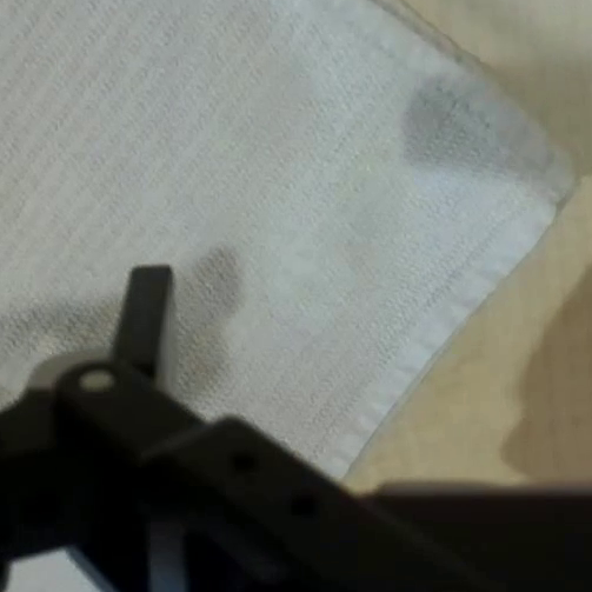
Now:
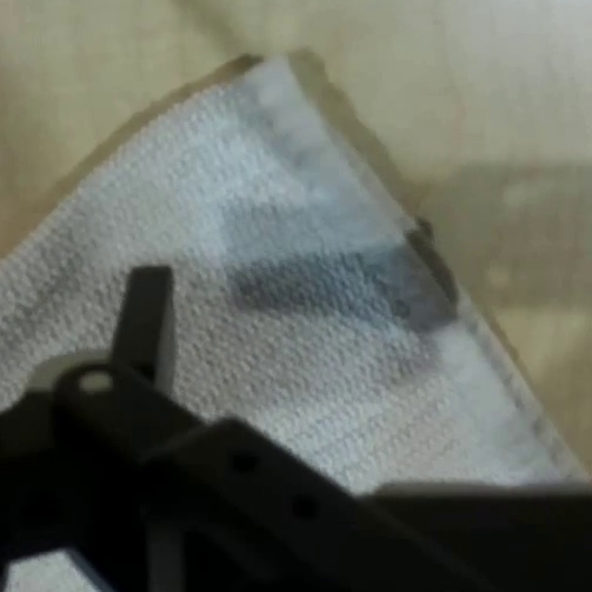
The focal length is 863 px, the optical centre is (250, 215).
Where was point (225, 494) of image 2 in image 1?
on the gripper
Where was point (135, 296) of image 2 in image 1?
on the gripper
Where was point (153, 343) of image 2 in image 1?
on the gripper
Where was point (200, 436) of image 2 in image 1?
on the gripper
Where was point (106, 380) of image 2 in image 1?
on the gripper
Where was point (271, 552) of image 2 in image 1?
on the gripper
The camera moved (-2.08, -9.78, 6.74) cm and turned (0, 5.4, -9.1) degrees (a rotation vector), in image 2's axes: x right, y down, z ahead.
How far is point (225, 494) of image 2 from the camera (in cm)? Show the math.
Same point in image 1: it moves with the camera, so can't triangulate
Depth ≈ 8.6 cm
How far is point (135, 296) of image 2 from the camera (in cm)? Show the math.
Same point in image 1: it moves with the camera, so can't triangulate
Depth ≈ 14.3 cm
